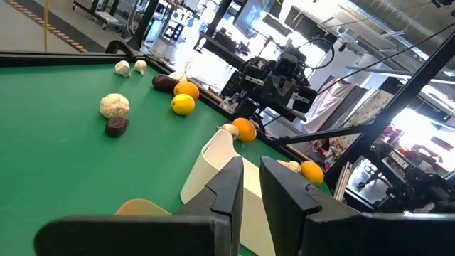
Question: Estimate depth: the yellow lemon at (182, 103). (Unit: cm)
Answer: Depth: 54.7 cm.

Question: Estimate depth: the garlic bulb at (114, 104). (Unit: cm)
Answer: Depth: 37.3 cm.

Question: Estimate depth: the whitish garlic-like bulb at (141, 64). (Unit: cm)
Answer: Depth: 63.3 cm.

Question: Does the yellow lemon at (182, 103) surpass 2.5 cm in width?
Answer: yes

